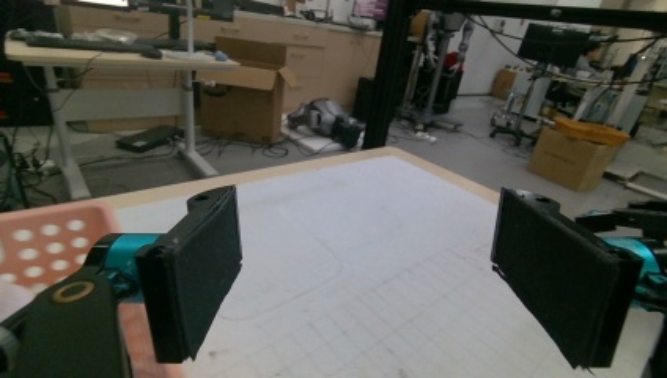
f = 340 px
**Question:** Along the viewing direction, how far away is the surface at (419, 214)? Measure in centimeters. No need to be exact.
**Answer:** 50

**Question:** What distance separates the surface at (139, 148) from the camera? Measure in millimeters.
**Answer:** 2042

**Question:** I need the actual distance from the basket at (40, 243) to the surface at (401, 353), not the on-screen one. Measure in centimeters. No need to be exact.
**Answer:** 28

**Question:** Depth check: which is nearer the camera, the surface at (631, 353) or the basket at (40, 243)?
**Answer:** basket at (40, 243)

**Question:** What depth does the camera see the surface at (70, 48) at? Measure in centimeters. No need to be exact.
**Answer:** 133

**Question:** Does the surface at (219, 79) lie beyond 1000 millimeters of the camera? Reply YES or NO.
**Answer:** YES

